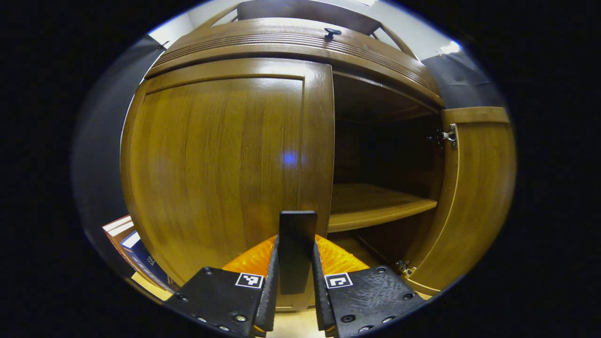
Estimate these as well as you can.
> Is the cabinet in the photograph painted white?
No, it is brown wood.
> Find the real distance, not the image one, between the point at 423,166 and the point seen at 297,244.
Estimated: 330 millimeters.
> What depth would a depth sensor at the camera report for the point at 412,210?
191 millimeters or so.
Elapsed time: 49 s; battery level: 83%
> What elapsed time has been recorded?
The recorded elapsed time is 49 seconds.
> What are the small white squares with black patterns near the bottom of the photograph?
They are printed visual markers attached to the gripper.
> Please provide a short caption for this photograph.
Gripper before a partly open wooden cabinet
> Depth check: is the point at 288,151 in front of the point seen at 297,244 from the camera's point of view?
no
> Which sits closer to the camera, the point at 201,82 or the point at 423,166, in this frame?
Looks like the point at 201,82.
